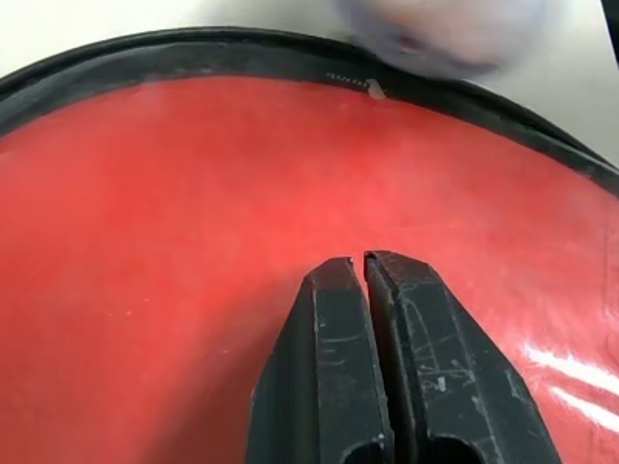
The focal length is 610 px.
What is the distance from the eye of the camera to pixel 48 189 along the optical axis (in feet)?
0.402

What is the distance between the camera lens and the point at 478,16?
132 mm

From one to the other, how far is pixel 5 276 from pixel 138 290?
0.94 inches

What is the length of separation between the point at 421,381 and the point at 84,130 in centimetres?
9.9

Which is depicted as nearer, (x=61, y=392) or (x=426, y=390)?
(x=426, y=390)

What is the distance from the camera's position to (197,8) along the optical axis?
20.0 centimetres

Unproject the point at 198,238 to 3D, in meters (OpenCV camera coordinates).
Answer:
(-0.022, 0.001, 0.121)

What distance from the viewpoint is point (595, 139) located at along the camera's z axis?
186mm

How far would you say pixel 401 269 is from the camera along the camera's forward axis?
0.088 metres

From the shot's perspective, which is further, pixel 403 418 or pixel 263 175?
pixel 263 175

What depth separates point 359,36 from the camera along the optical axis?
0.144 m

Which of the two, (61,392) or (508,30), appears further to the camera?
(508,30)

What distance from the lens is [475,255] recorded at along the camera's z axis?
0.129m

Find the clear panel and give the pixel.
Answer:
(115, 296)

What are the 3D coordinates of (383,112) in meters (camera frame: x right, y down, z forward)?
(0.018, -0.030, 0.151)

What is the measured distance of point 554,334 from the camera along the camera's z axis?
12.0cm

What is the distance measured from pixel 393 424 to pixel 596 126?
0.512ft
